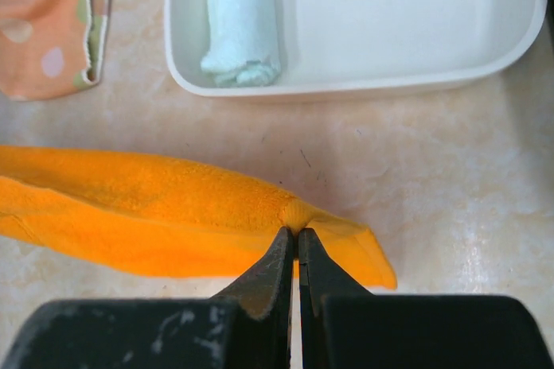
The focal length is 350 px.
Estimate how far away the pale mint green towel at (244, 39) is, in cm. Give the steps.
Real size ≈ 7.5 cm
Edges: (209, 39), (278, 39)
Size in pixels = 278 - 209 = 69 px
Depth = focal length * real size / size in pixels = 350 * 7.5 / 69 = 38.0 cm
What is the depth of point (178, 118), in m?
0.435
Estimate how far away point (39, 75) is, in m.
0.494
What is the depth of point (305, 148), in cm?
39.0
